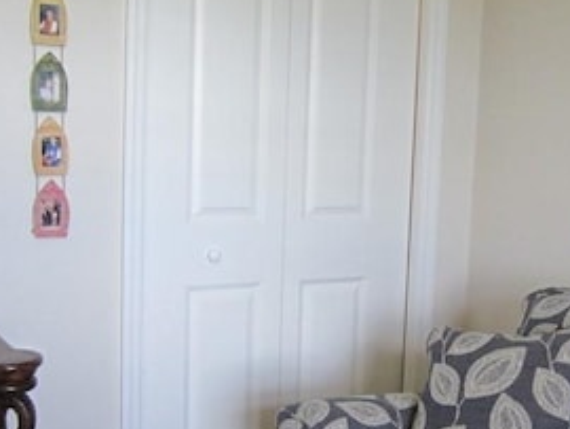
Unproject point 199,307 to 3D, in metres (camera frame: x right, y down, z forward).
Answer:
(-0.25, 0.28, 2.82)

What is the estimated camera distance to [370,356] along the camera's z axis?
312cm

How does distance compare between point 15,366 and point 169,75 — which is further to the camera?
point 169,75

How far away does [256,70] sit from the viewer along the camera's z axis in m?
2.82

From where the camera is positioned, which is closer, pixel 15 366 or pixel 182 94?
pixel 15 366

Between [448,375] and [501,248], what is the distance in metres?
0.95

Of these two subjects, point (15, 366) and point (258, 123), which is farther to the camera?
point (258, 123)

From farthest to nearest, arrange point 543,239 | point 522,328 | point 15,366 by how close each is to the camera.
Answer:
point 543,239 → point 522,328 → point 15,366

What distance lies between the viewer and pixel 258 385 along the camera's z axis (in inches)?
115

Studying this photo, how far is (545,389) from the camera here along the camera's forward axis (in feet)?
6.81

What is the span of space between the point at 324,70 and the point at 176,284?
31.2 inches

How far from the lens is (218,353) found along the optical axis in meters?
2.86

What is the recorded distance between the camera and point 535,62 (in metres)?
2.89

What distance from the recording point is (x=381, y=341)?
3.13m

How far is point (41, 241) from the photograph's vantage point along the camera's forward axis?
253 centimetres

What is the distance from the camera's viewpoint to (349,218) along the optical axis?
3029 millimetres

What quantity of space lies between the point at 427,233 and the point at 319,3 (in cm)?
83

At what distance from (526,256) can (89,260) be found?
1.33 m

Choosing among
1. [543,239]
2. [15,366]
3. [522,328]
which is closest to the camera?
[15,366]

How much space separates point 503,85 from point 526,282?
637mm

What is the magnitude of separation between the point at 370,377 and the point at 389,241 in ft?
1.49

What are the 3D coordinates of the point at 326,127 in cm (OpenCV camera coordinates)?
(13, -27, 295)

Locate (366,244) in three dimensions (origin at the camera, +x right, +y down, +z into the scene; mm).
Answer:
(266, 97, 3065)
